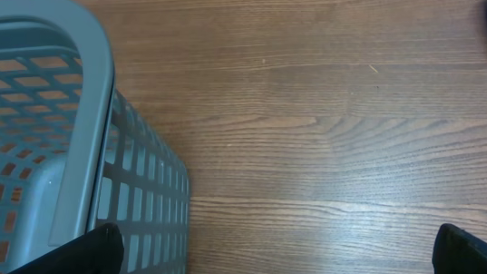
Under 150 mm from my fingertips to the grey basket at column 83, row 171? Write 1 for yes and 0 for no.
1

